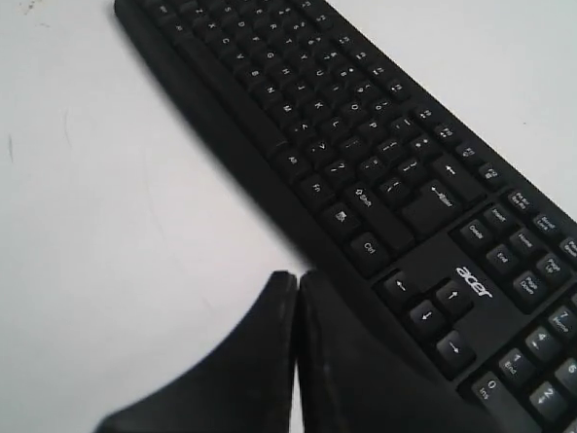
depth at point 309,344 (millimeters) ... 86
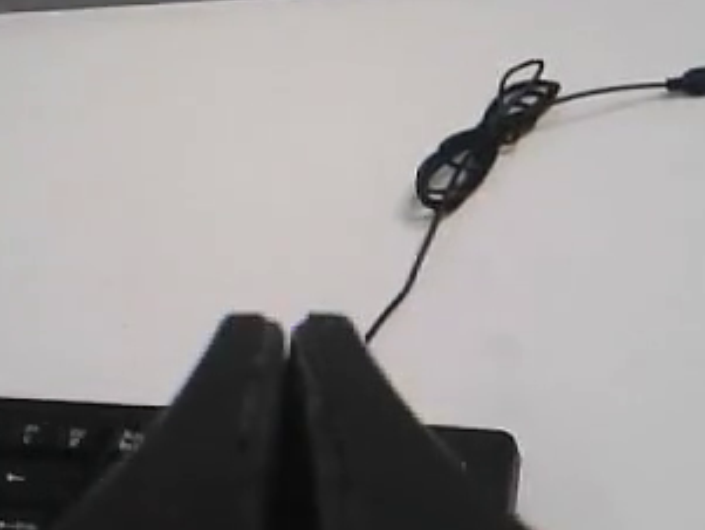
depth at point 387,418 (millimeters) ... 94
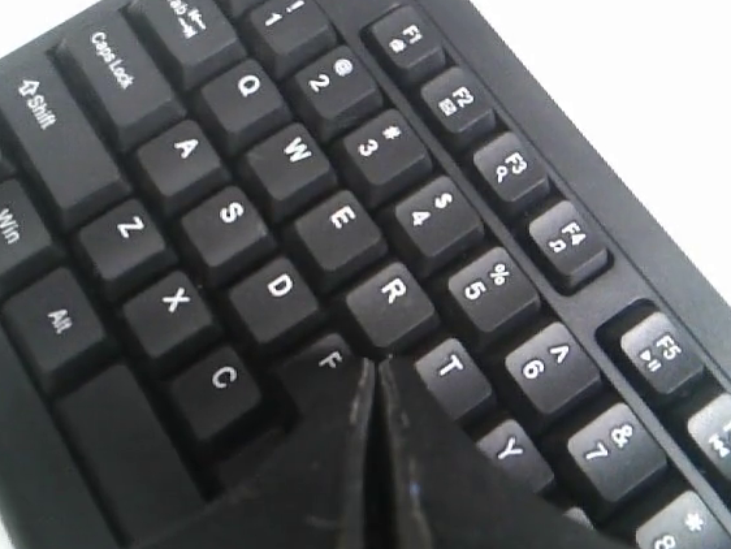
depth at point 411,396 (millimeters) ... 98
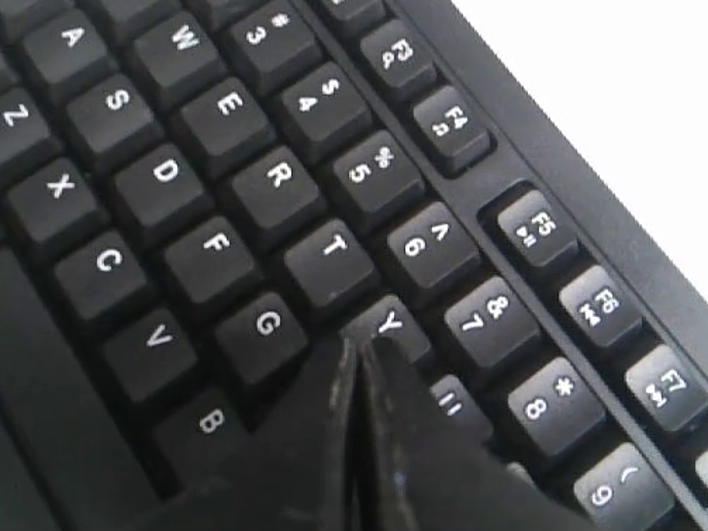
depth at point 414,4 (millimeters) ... 150
